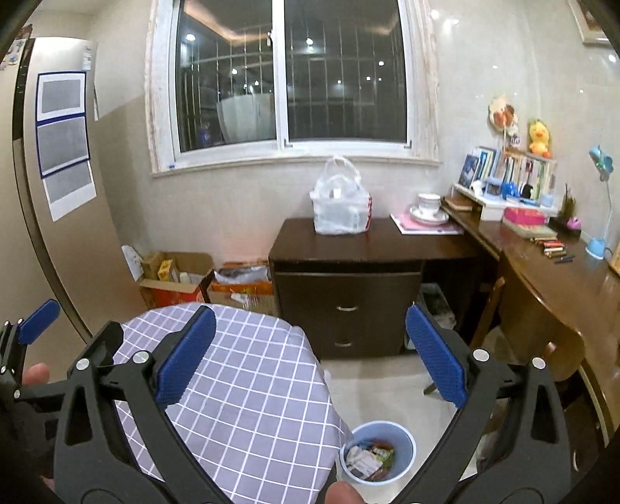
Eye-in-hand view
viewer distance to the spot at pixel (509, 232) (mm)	712
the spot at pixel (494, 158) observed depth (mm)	824
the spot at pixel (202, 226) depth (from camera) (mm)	1295
